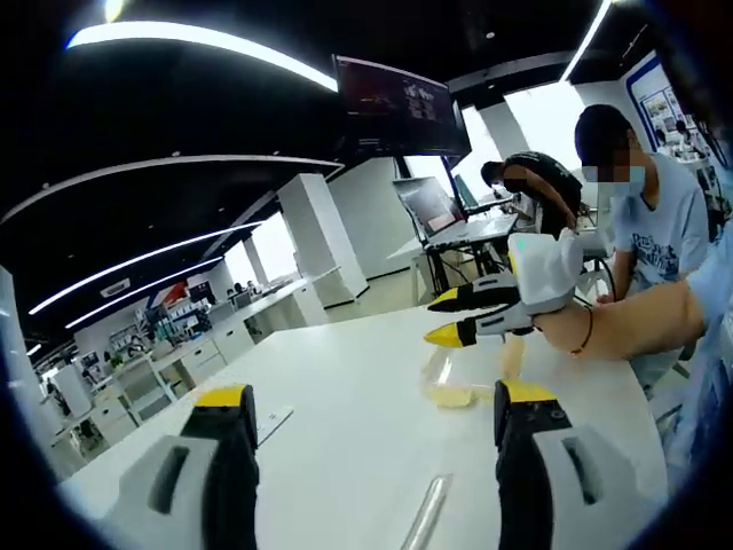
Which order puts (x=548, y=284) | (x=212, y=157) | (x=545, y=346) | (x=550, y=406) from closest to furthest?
1. (x=550, y=406)
2. (x=548, y=284)
3. (x=545, y=346)
4. (x=212, y=157)

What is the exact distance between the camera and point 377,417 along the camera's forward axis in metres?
0.323

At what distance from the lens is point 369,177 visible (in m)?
4.724

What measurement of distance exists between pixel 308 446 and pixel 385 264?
4.830 m

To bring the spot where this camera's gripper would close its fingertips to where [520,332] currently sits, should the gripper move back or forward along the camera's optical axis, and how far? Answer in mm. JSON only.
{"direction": "forward", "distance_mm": 101}

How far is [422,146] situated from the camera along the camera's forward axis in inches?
30.42

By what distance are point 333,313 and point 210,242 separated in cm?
351.6

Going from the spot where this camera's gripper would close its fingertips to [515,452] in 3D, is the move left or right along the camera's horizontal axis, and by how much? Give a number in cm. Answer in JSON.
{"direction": "right", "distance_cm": 4.8}

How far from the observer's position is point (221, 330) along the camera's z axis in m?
2.173

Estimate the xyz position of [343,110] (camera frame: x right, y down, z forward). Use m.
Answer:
(-0.082, -0.459, 0.568)

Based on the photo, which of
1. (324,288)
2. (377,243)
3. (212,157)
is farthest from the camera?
(377,243)

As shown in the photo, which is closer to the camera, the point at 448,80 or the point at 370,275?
the point at 448,80

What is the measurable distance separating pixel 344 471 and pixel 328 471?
0.024 meters

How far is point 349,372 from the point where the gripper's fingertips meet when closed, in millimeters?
408

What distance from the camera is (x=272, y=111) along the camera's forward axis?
89.56 inches

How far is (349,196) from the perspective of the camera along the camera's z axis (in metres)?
5.005

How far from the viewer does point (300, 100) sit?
2.334m

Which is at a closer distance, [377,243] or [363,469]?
[363,469]

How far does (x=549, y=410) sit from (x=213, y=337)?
8.286 feet

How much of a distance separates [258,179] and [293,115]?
1.537 m

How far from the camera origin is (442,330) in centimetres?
26.5

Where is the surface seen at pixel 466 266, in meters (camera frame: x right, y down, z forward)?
(1.306, -0.098, 3.163)

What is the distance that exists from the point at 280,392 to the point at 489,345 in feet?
1.554

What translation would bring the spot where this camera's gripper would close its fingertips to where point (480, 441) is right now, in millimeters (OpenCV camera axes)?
(126, 141, 81)

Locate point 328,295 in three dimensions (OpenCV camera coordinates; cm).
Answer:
(-83.2, 40.8, 452.8)

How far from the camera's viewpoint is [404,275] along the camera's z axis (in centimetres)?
474.8

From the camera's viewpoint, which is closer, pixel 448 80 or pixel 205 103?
pixel 205 103
